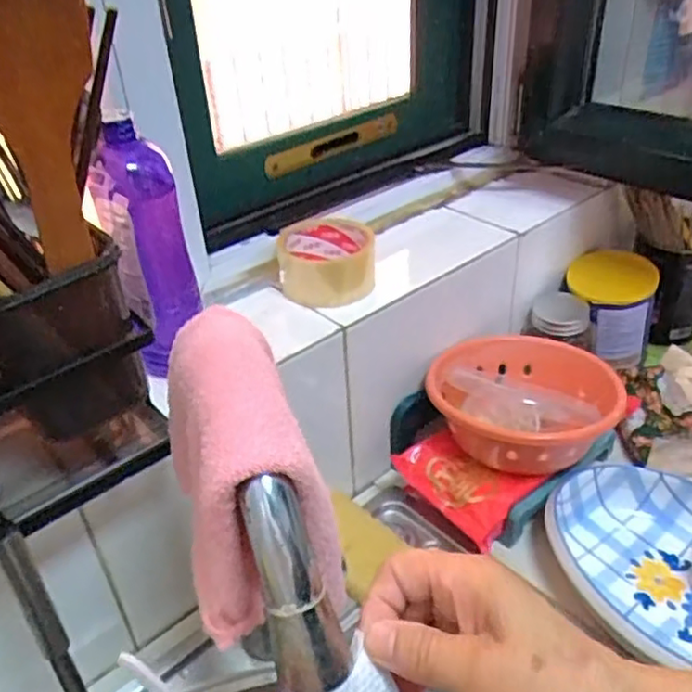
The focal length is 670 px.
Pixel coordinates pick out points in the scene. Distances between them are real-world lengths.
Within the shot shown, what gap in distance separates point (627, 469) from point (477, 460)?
0.464 ft

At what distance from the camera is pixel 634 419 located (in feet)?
2.351

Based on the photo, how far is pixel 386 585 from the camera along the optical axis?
292mm

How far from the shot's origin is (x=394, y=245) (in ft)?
2.456

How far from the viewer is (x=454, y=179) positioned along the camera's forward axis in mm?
772

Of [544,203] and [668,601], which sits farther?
[544,203]

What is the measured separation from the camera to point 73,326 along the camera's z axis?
1.253ft

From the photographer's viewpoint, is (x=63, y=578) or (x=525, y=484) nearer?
(x=63, y=578)

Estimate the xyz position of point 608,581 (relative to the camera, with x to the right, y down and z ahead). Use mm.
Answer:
(231, 207, 587)

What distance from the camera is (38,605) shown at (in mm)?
411

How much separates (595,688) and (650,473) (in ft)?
1.393

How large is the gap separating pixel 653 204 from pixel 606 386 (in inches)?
9.22

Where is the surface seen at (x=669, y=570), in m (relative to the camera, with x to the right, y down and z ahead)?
(0.286, 0.199, 0.593)

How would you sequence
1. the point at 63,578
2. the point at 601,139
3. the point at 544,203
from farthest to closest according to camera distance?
1. the point at 544,203
2. the point at 601,139
3. the point at 63,578

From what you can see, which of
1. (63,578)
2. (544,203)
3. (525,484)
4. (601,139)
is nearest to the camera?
(63,578)

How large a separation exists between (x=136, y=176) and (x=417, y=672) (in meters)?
0.354

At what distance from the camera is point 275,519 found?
0.893ft

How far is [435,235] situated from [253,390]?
1.647 ft

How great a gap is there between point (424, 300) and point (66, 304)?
371mm

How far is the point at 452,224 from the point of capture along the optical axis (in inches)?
29.39

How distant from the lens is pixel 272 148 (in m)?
0.676

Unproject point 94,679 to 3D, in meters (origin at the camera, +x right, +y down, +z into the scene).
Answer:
(-0.209, 0.277, 0.556)

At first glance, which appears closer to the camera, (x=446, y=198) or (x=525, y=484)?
(x=525, y=484)
